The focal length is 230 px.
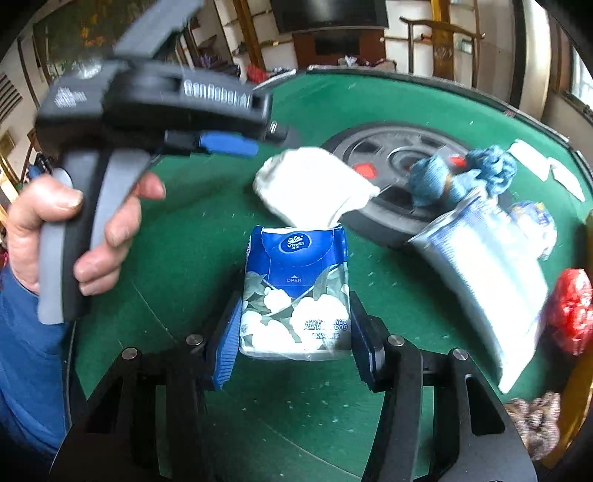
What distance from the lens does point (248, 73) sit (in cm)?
227.7

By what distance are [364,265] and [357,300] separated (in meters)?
0.046

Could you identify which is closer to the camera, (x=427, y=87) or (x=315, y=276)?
(x=315, y=276)

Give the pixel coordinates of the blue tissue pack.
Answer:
[296, 293]

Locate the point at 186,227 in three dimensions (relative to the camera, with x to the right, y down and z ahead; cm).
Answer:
(-10.3, -1.5, 20.2)

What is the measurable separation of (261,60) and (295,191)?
3057mm

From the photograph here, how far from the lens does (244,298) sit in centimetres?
10.3

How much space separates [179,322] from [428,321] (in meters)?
0.165

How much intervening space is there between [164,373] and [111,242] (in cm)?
6.2

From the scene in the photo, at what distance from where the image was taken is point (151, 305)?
0.511 feet

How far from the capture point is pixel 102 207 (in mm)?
76

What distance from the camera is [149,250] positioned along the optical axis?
0.194 m

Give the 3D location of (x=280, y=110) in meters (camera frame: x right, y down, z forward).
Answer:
(-0.024, -0.229, 0.348)

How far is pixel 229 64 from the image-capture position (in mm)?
2321

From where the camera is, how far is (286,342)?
0.301 ft

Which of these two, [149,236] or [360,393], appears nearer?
[360,393]

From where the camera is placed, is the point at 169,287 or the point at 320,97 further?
the point at 320,97

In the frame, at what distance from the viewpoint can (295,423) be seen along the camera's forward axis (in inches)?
3.73

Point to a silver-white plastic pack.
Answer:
(481,274)
